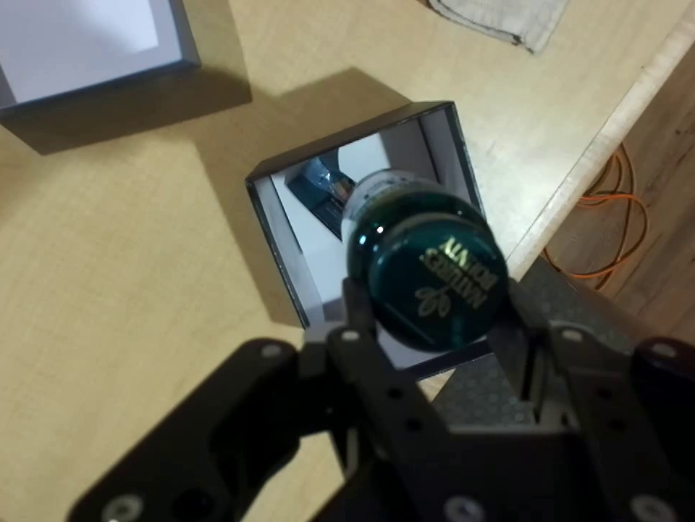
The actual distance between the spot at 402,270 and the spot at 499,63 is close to 29 centimetres.
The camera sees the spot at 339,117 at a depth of 39 centimetres.
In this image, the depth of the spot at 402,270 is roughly 15 centimetres.
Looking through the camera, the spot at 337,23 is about 37 centimetres away.
